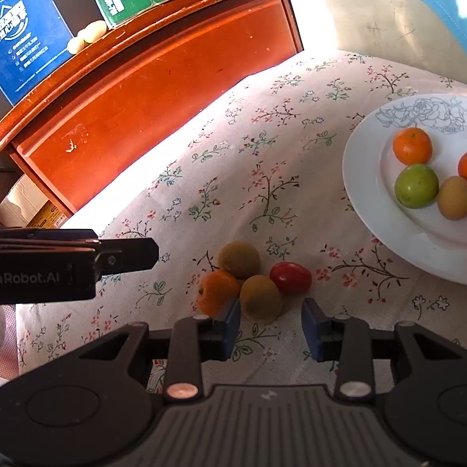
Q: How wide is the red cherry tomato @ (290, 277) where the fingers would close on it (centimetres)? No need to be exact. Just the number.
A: 3
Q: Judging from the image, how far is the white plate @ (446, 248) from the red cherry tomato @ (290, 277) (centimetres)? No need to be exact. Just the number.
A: 10
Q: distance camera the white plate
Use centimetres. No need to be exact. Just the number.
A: 16
